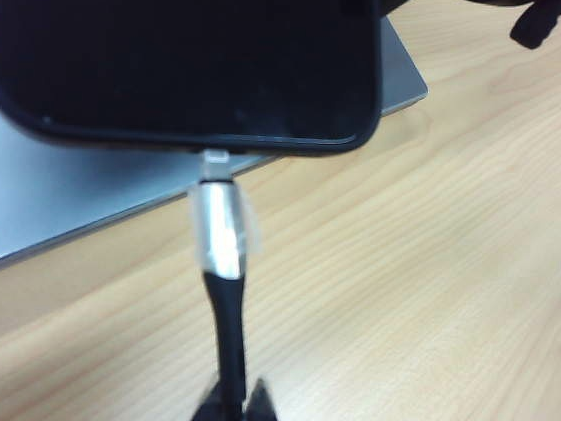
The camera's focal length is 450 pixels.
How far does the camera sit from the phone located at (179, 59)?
~8.5 centimetres
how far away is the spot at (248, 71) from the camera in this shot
~9.1 centimetres
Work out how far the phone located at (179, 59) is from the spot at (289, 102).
~2.4 centimetres
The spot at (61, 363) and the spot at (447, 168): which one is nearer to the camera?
The spot at (61, 363)
